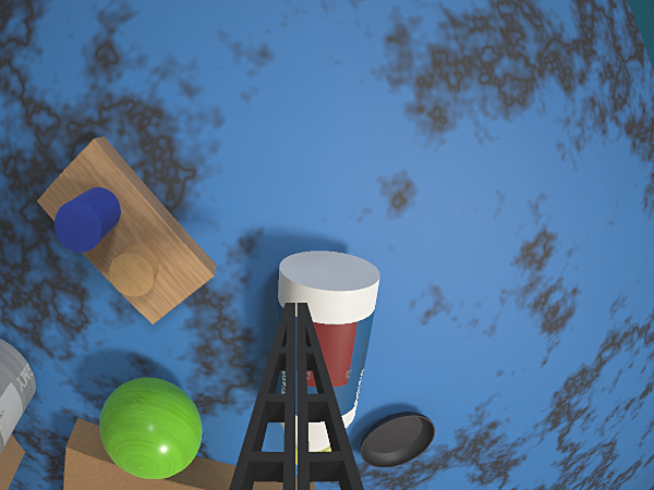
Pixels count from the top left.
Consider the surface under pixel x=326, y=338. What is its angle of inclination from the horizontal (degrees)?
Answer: 10°
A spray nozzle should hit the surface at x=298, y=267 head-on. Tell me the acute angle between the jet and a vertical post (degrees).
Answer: 90°
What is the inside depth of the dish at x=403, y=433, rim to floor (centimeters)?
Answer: 0.9 centimeters
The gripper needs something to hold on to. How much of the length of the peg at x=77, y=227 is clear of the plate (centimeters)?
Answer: 2.5 centimeters
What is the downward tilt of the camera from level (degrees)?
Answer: 67°
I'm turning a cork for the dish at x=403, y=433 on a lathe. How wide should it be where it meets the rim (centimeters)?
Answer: 5.2 centimeters
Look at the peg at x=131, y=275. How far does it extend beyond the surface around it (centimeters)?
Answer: 1.0 centimeters
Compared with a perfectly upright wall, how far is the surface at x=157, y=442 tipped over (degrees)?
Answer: 53°
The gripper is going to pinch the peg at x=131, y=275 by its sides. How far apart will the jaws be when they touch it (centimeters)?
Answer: 2.1 centimeters
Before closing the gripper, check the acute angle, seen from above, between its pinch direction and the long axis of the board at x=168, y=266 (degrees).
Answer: 53°
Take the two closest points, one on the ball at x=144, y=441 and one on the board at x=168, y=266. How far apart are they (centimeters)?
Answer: 3.2 centimeters
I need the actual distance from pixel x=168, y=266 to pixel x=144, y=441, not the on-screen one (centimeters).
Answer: 8.4 centimeters
